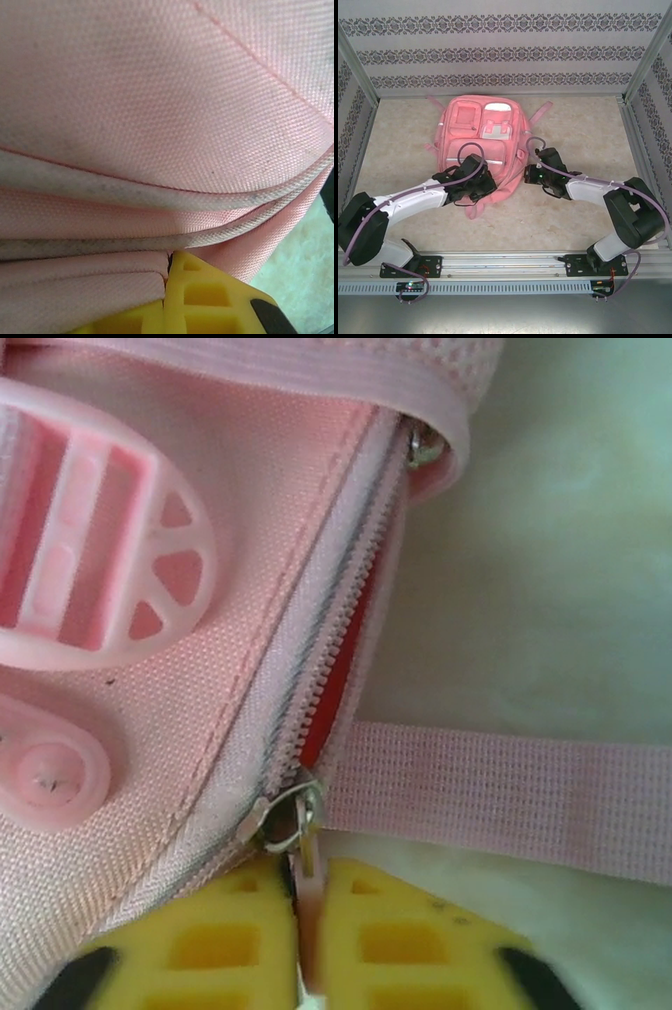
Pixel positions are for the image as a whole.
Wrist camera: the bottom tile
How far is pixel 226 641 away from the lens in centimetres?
8.0

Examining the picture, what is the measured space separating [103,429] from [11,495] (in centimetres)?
1.4

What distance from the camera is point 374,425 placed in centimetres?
8.4

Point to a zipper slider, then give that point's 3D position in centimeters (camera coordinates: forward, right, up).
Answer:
(280,819), at (8.7, -0.9, -2.3)

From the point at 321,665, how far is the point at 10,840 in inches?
2.12

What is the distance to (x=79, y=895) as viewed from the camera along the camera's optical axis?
8.1cm

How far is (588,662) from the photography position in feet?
0.405

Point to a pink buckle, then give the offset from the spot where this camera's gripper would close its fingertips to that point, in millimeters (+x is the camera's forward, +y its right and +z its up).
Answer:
(42, 520), offset (-27, -32, 55)

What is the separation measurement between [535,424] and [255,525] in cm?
9.3

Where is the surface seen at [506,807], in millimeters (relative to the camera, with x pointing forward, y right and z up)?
(119, 36, -29)

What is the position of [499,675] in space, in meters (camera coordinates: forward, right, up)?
(0.131, 0.038, -0.001)

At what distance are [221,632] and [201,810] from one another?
2.6 centimetres

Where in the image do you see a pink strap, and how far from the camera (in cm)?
(532, 794), 11.7 cm

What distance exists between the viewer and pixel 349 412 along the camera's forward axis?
3.28 inches

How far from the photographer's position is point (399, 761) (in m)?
0.127

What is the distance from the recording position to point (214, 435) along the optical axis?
0.083 m

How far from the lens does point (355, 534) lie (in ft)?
0.275

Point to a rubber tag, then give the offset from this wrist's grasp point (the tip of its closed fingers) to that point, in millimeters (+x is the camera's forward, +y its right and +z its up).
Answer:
[0, 745], offset (-22, -41, 27)

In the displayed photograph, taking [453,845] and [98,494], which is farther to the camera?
[453,845]

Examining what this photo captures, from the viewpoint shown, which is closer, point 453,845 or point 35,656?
point 35,656
